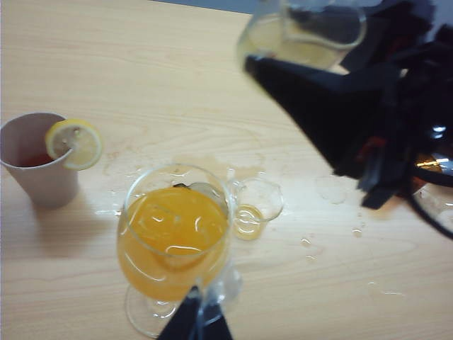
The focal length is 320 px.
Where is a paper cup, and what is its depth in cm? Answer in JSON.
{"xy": [51, 185], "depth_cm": 33.9}
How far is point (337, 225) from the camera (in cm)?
45.5
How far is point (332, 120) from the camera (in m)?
0.168
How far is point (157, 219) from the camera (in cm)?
19.8
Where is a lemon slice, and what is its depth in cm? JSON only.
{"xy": [76, 134], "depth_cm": 32.3}
